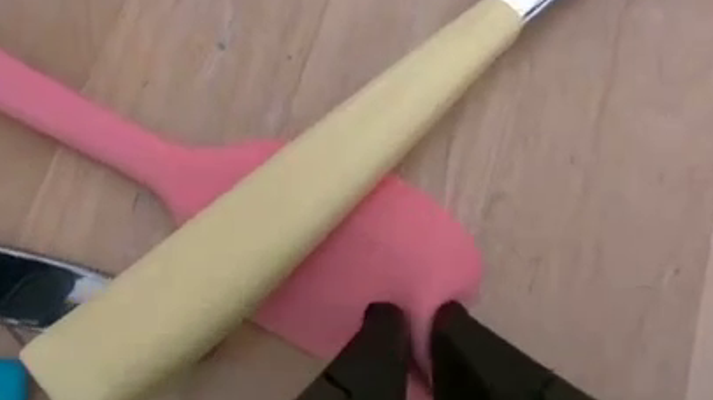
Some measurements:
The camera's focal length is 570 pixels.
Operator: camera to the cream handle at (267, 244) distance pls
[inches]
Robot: Its depth is about 3.6 inches.
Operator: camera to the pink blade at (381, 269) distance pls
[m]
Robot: Somewhere near 0.101 metres.
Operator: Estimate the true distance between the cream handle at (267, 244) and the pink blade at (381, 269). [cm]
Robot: About 2.2 centimetres apart.
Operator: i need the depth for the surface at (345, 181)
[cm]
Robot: Somewhere near 9.5 centimetres.
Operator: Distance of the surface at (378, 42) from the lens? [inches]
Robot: It's roughly 4.2 inches from the lens.
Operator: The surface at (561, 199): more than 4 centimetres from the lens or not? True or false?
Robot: true
